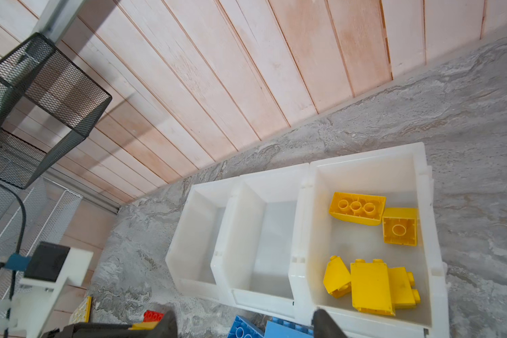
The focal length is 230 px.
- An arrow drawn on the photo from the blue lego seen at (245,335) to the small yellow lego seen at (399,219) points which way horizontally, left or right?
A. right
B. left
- A. right
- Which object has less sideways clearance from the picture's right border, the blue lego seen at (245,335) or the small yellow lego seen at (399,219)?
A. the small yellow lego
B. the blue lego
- A. the small yellow lego
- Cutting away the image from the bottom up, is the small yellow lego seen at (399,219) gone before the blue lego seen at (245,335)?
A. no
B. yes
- A. no
